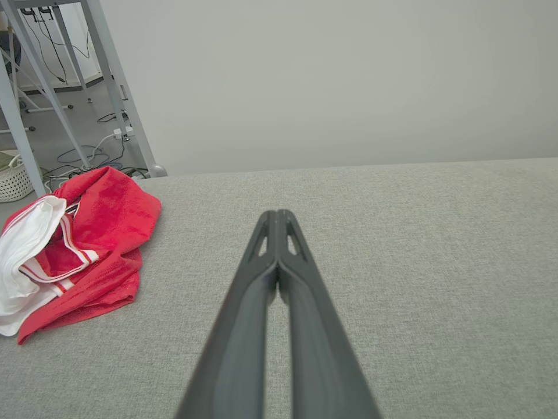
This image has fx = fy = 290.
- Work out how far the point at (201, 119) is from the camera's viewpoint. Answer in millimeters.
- Close to 651 millimetres.
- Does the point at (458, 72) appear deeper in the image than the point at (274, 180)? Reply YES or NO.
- YES
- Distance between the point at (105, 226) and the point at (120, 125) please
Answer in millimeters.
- 1473 millimetres
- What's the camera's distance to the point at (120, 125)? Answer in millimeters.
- Close to 1523 millimetres.
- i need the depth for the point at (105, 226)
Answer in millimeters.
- That's 317 millimetres.
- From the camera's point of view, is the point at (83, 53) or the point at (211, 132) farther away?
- The point at (83, 53) is further away.
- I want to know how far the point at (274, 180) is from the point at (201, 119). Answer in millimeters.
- Close to 329 millimetres.
